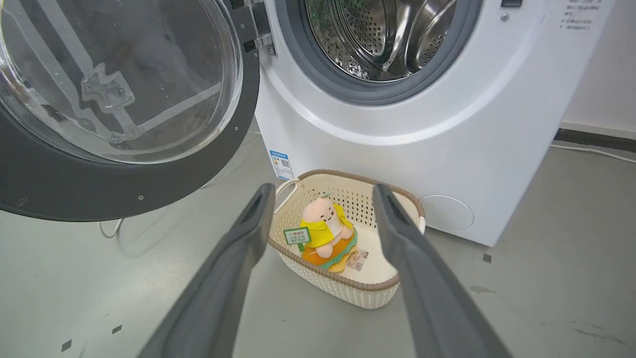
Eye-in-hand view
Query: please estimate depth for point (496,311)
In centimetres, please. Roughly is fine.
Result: Approximately 45 centimetres.
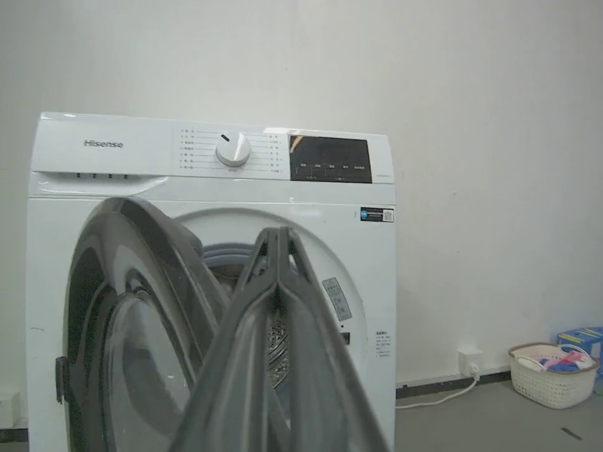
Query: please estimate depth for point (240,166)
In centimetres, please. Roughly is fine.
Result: Approximately 51 centimetres.
